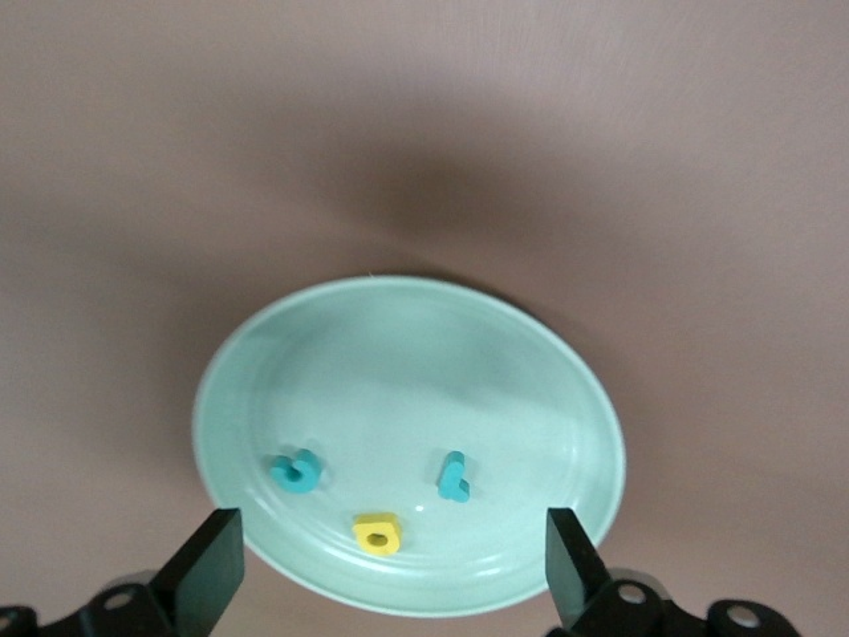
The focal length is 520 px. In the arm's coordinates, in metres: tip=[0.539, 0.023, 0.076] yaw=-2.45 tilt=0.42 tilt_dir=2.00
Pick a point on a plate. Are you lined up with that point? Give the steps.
Plate: pixel (388, 377)
Going straight down, the gripper lands at: (425, 373)
Error right in the picture ≈ -0.018 m
Error up in the picture ≈ -0.003 m
Picture right, in the arm's axes = (cos(yaw), sin(yaw)) = (cos(-2.45), sin(-2.45)) = (-0.770, -0.638)
Picture up, in the arm's axes = (-sin(yaw), cos(yaw)) = (0.638, -0.770)
Move = error right × picture right + error up × picture up = -0.018 × (-0.770, -0.638) + (-0.003) × (0.638, -0.770) = (0.012, 0.014) m
New position = tip + move = (0.539, 0.023) + (0.012, 0.014) = (0.551, 0.037) m
Distance to move = √(0.012² + 0.014²) = 0.018 m
Lined up (within 0.02 m)? 0.018 < 0.02, so yes
